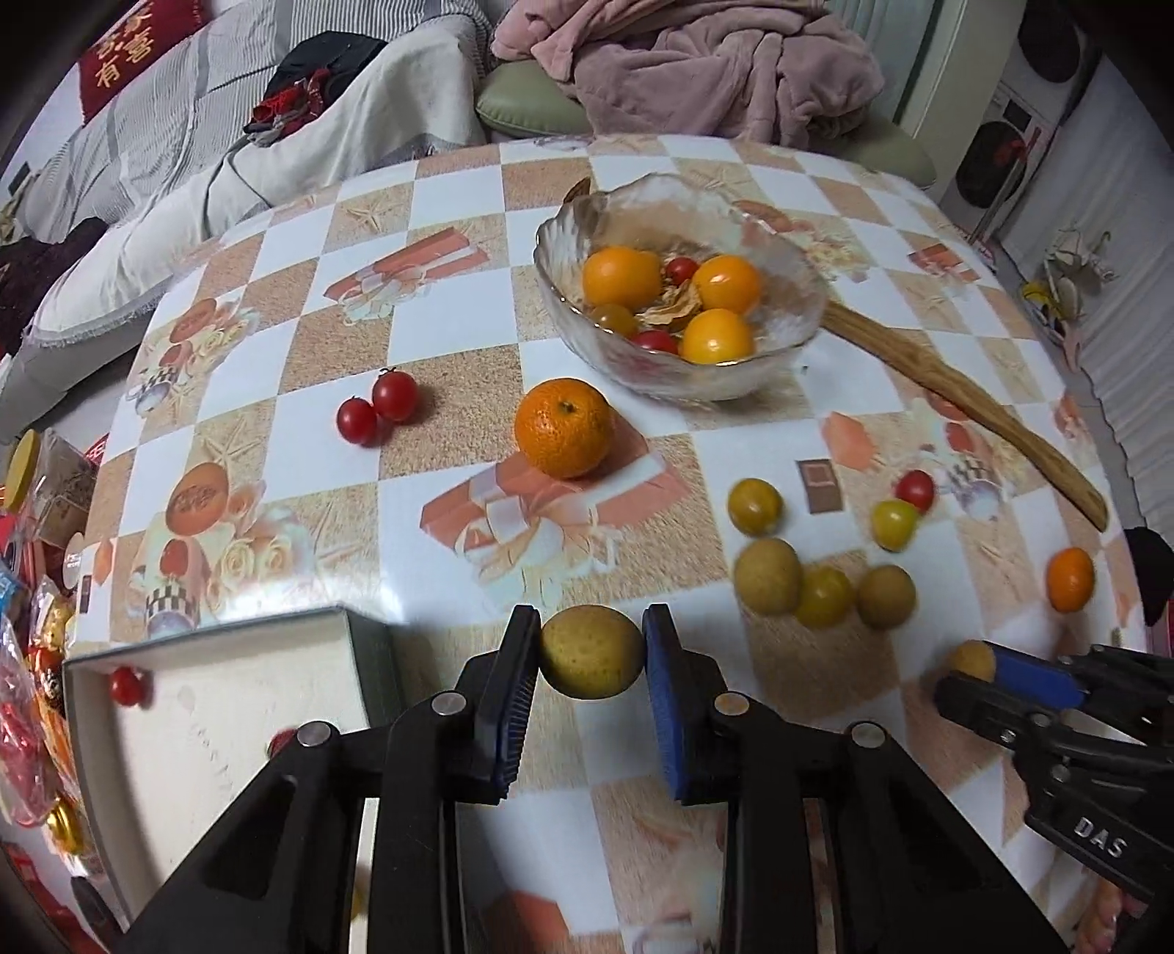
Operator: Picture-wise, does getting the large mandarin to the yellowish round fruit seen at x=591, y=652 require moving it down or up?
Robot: down
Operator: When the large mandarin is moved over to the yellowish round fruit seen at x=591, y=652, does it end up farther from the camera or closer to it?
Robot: closer
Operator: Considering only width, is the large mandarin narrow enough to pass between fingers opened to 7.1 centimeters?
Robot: yes
